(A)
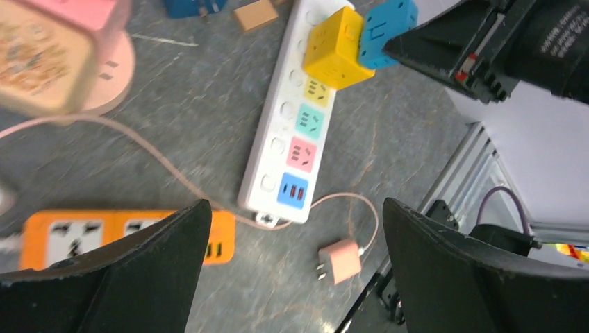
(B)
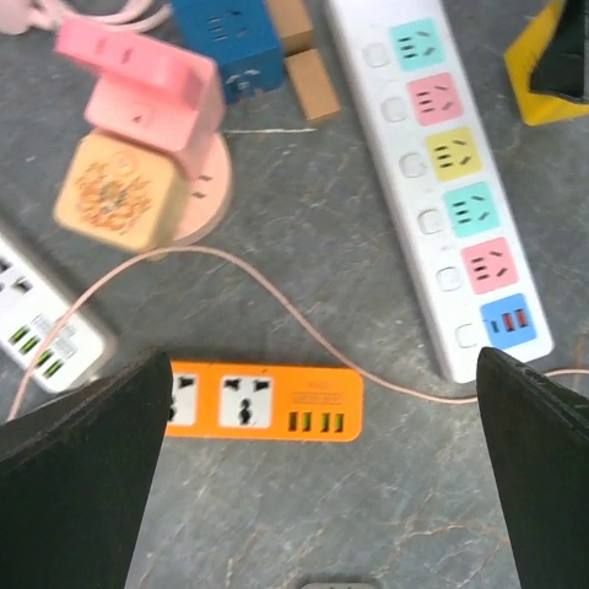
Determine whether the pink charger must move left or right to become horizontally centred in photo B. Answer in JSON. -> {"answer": "right"}
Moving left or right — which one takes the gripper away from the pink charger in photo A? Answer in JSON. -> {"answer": "right"}
